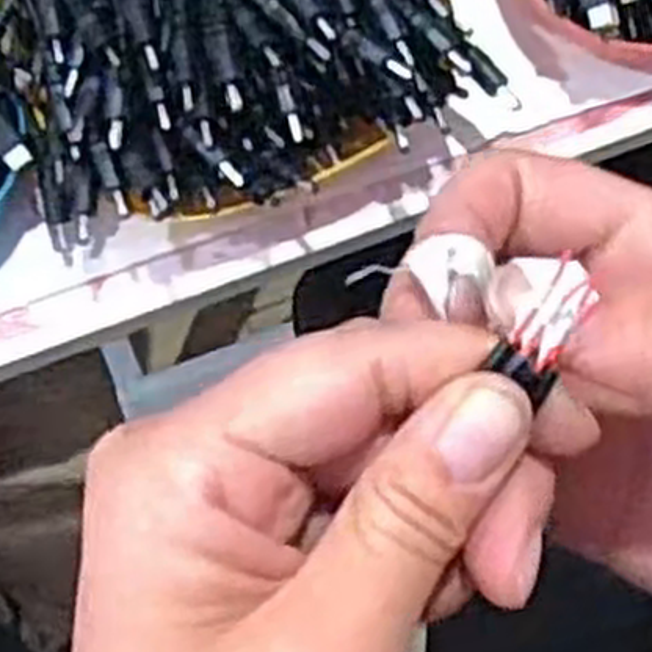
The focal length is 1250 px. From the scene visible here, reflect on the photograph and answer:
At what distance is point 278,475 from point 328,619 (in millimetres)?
25

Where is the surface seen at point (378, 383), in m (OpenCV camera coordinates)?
(0.009, 0.010, 0.216)

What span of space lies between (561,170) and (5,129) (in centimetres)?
19.8

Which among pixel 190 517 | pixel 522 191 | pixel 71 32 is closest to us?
pixel 190 517

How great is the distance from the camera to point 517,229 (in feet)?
0.827

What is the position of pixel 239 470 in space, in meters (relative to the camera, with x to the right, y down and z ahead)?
(-0.014, 0.023, 0.209)

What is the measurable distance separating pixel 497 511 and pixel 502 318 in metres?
0.034

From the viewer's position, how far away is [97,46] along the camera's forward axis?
358mm

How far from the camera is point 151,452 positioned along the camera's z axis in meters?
0.210

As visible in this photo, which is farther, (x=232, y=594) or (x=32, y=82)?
(x=32, y=82)

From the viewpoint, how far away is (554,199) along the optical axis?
0.252 meters

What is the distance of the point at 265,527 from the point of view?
0.216 m

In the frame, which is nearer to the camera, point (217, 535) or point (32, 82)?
point (217, 535)

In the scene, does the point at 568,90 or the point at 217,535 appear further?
the point at 568,90

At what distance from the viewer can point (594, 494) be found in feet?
0.924

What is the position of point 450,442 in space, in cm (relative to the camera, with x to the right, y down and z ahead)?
(2.1, 2.0, 21.4)

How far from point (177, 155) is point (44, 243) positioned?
0.065 meters

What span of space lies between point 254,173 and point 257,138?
0.035ft

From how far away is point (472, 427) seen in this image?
0.700ft

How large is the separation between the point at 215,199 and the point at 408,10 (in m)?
0.081

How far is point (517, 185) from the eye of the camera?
25.0 cm

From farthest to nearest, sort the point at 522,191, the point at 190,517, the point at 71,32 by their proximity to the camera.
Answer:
the point at 71,32, the point at 522,191, the point at 190,517

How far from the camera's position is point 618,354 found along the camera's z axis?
214 mm
